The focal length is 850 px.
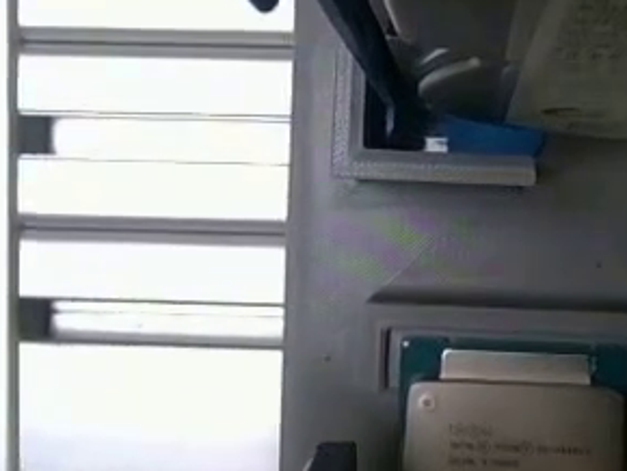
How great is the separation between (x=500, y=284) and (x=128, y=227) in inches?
3.22

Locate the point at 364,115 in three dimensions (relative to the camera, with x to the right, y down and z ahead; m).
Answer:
(0.008, -0.019, 0.134)

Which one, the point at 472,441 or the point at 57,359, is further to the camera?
the point at 57,359

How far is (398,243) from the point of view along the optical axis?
0.562 feet

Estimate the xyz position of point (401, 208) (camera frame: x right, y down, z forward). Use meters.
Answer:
(0.018, -0.005, 0.171)

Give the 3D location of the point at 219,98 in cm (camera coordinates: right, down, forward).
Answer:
(-2.0, -2.9, 18.7)

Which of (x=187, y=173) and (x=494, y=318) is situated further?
(x=187, y=173)

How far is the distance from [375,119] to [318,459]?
0.184ft

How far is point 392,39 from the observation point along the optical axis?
0.299 ft

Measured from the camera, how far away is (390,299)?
0.172m

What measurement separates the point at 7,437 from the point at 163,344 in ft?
0.133

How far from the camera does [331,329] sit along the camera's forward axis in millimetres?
175

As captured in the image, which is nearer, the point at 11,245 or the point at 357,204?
the point at 357,204

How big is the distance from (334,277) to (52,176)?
68 millimetres

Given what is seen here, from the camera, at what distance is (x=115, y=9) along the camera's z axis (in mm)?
191

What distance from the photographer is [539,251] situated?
16.6cm

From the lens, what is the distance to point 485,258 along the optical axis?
168 millimetres

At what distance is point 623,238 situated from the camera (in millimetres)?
163

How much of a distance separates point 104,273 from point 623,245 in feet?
0.365

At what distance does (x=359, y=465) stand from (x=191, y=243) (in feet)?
0.196

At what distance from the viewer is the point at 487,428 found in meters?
0.158
